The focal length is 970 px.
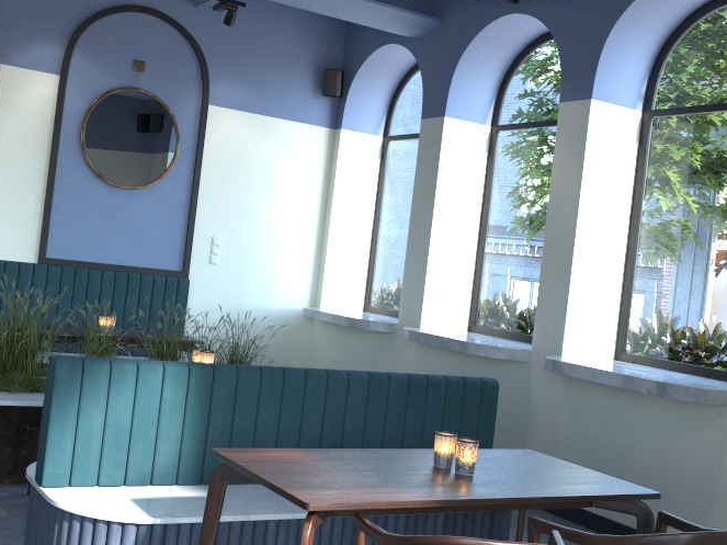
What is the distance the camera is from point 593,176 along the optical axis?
639 cm

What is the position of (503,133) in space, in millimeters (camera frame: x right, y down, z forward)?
(1125, -1119, 7825)

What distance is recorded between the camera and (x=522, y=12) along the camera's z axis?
699cm

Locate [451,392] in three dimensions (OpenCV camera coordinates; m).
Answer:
(0.42, 0.57, 4.69)

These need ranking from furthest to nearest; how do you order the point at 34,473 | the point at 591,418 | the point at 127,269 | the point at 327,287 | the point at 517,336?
the point at 327,287 > the point at 127,269 > the point at 517,336 > the point at 591,418 > the point at 34,473

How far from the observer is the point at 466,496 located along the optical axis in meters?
3.07

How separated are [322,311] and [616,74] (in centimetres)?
328

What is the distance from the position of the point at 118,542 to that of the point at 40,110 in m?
5.08

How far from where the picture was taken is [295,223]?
8.98 meters

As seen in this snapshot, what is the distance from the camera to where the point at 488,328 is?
7.73 metres

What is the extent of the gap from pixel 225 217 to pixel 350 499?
6.00 metres

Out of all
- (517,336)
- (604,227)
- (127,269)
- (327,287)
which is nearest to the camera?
(604,227)

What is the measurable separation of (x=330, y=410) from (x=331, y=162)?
5.08m

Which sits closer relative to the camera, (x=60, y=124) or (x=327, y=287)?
(x=60, y=124)

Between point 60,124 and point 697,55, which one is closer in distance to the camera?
point 697,55

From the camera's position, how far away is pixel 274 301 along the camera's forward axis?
29.3ft

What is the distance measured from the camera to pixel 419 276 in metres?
7.76

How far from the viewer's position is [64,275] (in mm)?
7820

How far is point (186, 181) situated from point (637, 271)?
3.92 metres

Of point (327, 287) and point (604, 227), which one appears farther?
point (327, 287)

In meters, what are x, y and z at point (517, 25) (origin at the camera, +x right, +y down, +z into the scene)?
(1.16, -1.86, 7.35)

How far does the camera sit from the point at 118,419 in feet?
12.6

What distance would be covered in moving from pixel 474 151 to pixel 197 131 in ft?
7.93
